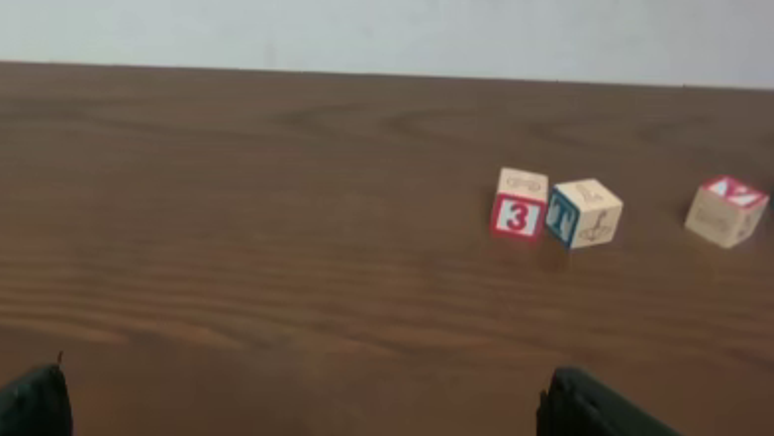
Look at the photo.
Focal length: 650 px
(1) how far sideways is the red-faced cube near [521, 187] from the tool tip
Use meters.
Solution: 0.131 m right.
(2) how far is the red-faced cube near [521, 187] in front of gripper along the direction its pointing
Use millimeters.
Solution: ~277 mm.
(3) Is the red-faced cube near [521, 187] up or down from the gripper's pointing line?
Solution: Down.
